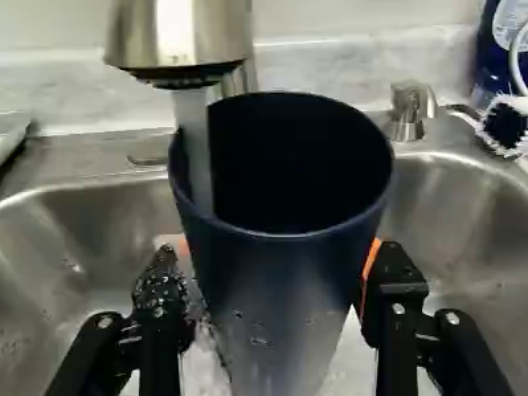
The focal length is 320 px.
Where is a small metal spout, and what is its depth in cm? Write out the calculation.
Pixel: (409, 111)
Endpoints: (413, 142), (415, 82)
Size in the image = √((415 − 413)² + (142 − 82)²) = 60 px
Physical size ≈ 6.9 cm
Depth = focal length × physical size ÷ size in the image = 320 × 6.9 ÷ 60 = 36.8 cm
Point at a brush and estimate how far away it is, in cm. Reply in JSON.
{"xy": [518, 126], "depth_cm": 31.3}
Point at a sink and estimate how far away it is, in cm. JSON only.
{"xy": [66, 254], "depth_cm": 35.1}
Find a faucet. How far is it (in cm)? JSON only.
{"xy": [177, 1], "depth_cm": 10.0}
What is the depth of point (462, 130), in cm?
38.6
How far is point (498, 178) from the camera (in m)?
0.323
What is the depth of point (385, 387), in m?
0.096
